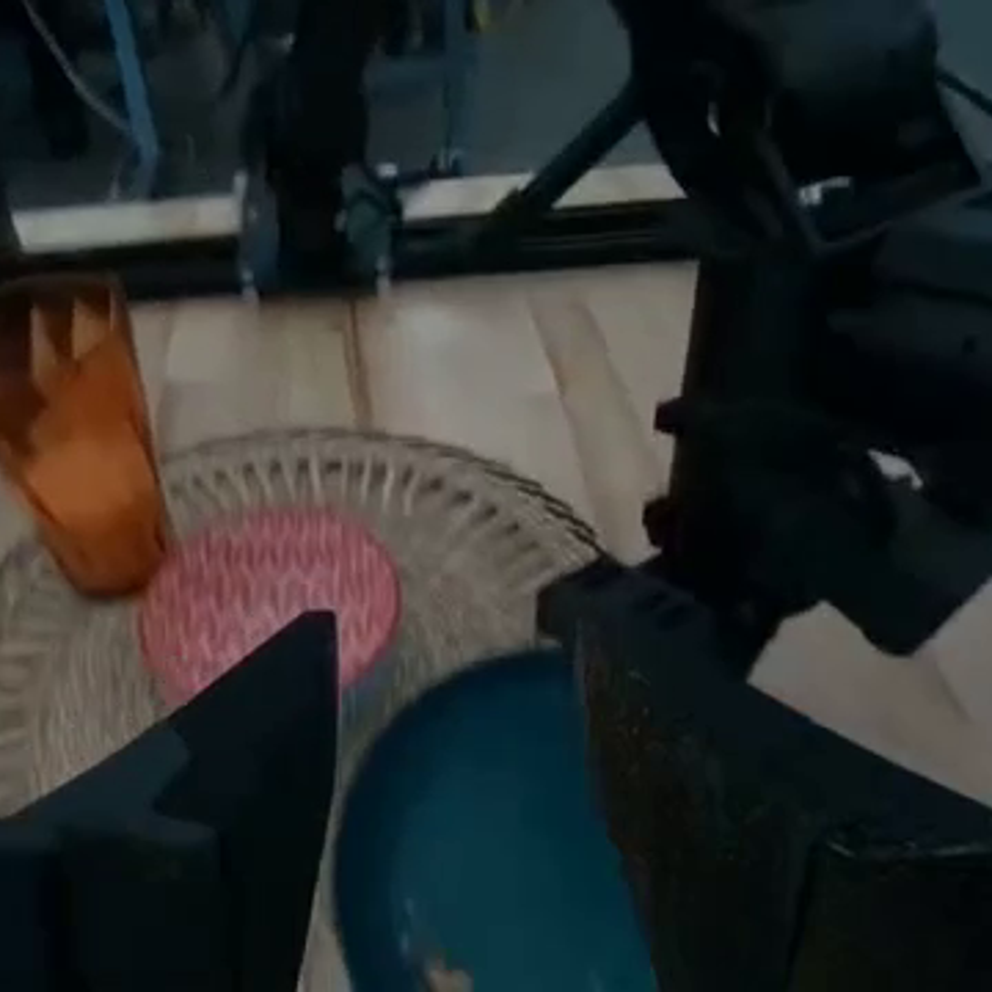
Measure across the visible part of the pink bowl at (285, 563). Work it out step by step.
Actual span ≈ 12.1 cm
Opposite edges: (138, 615), (398, 590)
Apparent span = √((398 - 138)² + (615 - 590)²) = 261 px
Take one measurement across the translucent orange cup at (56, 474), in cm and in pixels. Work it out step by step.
Actual span ≈ 16.3 cm
Opposite edges: (18, 282), (80, 590)
Apparent span = √((80 - 18)² + (590 - 282)²) = 314 px
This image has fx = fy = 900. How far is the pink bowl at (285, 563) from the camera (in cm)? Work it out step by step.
Distance from the camera = focal length · actual span / apparent span = 900 · 12.1 / 261 = 41.7 cm
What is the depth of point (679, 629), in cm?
30.7
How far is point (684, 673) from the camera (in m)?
0.087
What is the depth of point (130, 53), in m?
2.914
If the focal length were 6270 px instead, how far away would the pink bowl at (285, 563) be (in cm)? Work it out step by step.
Distance from the camera = focal length · actual span / apparent span = 6270 · 12.1 / 261 = 290.7 cm
